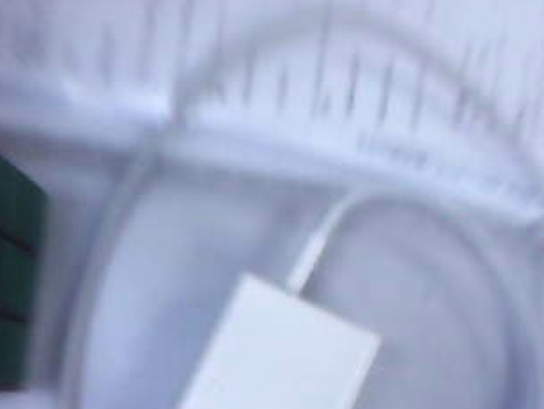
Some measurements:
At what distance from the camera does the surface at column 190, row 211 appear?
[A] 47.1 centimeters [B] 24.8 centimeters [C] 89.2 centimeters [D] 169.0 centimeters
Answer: B
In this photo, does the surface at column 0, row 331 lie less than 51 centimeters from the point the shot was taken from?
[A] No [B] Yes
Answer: B
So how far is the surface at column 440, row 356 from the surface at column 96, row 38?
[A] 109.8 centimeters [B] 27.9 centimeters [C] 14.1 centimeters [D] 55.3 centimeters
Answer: C
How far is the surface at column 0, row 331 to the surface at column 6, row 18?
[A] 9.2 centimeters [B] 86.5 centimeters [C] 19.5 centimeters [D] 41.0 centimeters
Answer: A
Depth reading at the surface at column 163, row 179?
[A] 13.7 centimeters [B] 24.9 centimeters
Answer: B
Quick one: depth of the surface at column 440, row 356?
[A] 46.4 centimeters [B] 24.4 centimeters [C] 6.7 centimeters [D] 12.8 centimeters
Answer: B
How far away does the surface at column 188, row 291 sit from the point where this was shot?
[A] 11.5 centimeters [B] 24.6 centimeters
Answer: B
